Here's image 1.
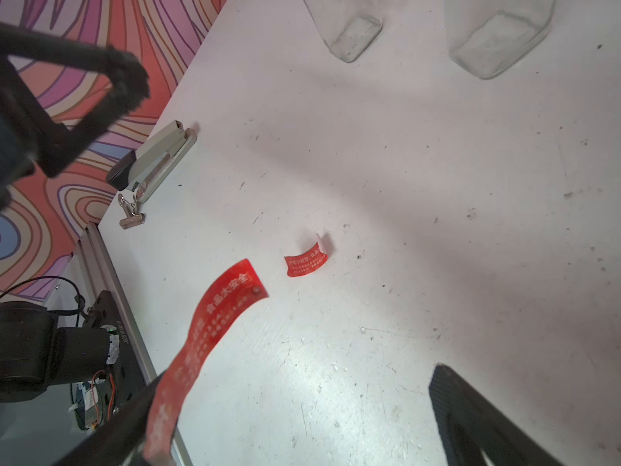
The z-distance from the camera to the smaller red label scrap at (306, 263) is twenty-five centimetres.
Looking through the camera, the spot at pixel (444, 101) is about twenty-three centimetres away.
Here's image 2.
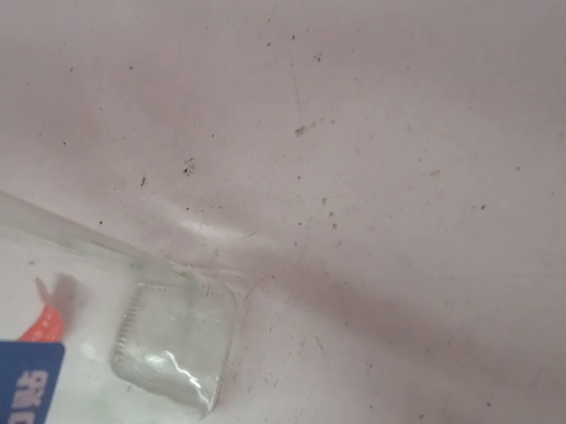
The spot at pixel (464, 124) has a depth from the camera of twenty-two centimetres.
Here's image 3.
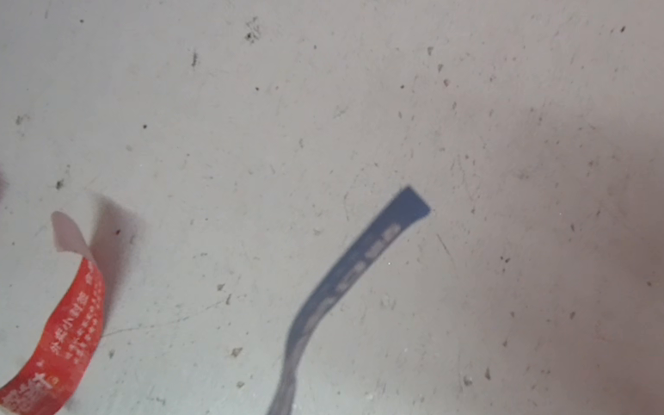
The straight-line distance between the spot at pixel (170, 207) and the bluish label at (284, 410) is eight centimetres.
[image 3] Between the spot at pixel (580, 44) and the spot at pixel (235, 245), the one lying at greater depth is the spot at pixel (235, 245).
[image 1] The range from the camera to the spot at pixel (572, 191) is seventeen centimetres.
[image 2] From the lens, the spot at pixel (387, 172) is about twenty-two centimetres away.
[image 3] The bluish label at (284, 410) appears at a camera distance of nineteen centimetres.
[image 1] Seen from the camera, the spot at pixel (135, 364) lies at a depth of thirty-three centimetres.
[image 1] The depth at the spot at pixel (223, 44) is forty-seven centimetres.
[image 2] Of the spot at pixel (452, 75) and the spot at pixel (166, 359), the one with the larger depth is the spot at pixel (452, 75).
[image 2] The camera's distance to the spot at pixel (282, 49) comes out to twenty-four centimetres.
